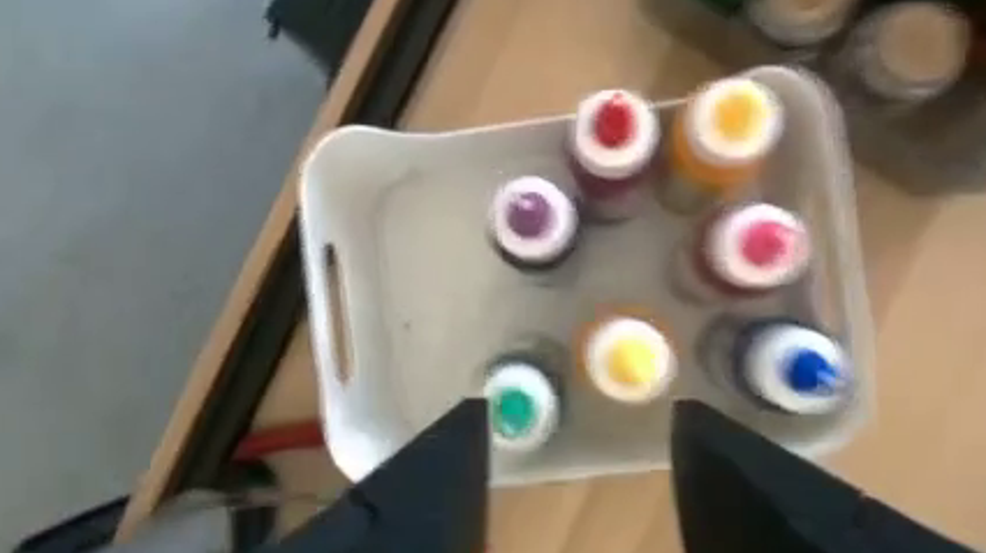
From the gripper camera's point of view, where exactly is the food colouring bottles? Please answer with x, y, z in mm using the axes x right, y down, z forward.
Answer:
(39, 19, 238)
